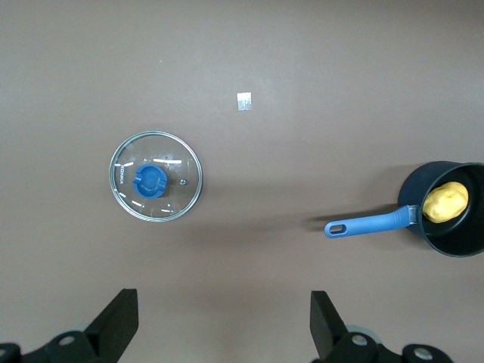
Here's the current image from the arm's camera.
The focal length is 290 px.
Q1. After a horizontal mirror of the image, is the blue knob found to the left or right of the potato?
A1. right

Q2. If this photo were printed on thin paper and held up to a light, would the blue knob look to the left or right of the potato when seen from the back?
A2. right

